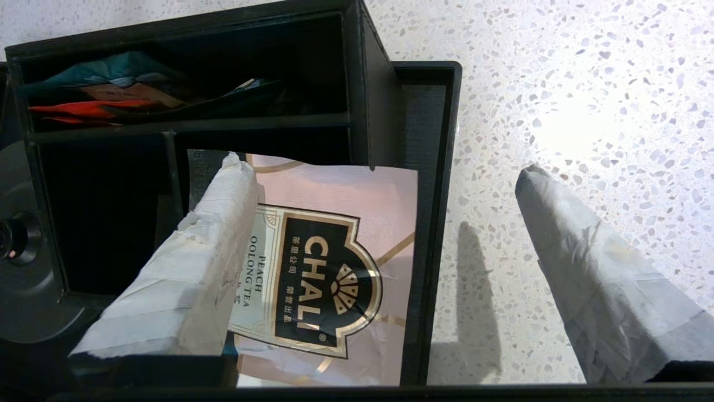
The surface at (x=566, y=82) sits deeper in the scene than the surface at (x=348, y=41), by 60mm.
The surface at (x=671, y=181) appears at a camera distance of 161mm.
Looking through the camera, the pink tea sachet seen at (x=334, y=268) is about 122mm away.
